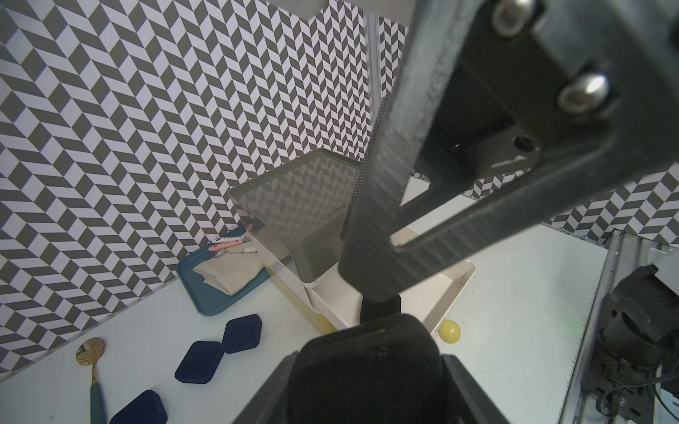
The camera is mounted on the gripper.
> How far from the camera would you say the black brooch box at [243, 334] is?
42.6 cm from the camera.
> How far from the camera would you say the point at [251, 280] is?
52.9 cm from the camera.
> How far from the camera would you say the point at [185, 53] is?
44.8 cm from the camera.
